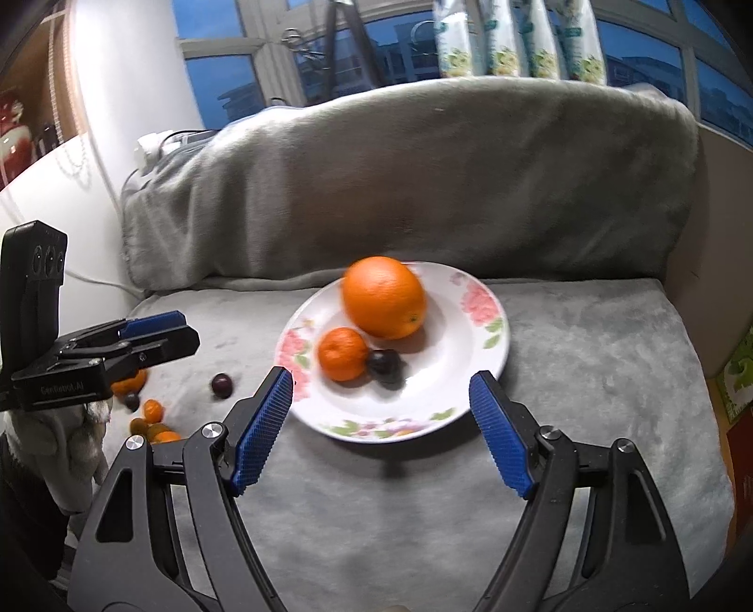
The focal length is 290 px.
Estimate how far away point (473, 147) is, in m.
0.201
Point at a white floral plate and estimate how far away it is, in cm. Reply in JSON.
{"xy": [464, 336], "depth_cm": 21.3}
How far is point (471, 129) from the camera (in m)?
0.192
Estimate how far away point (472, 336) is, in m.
0.206
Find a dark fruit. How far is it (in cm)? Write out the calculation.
Pixel: (382, 362)
Endpoints: (366, 366), (402, 366)
Apparent span = 402 − 366 = 36 px
True span ≈ 2.5 cm
Depth = focal length × true span ÷ apparent span = 290 × 2.5 ÷ 36 = 20.1 cm
